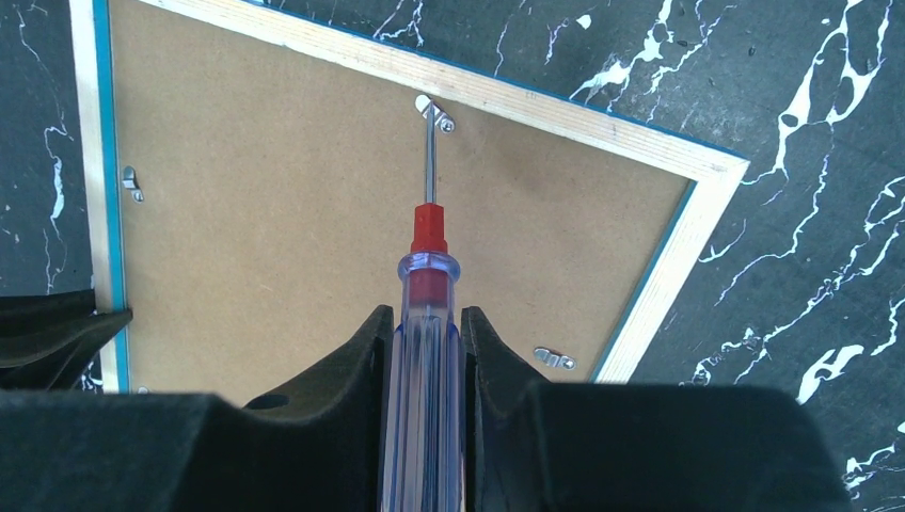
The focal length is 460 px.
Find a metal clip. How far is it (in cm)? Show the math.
Pixel: (551, 357)
Opposite edges: (534, 351), (574, 367)
Size in the image = sqrt((574 - 534)^2 + (367 - 351)^2) = 43 px
Real size: about 2.4 cm
Depth = focal length * real size / size in the image = 460 * 2.4 / 43 = 25.7 cm
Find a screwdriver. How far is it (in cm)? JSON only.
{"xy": [423, 434], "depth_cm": 11.5}
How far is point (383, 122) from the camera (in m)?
0.229
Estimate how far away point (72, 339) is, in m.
0.273
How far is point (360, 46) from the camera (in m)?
0.209
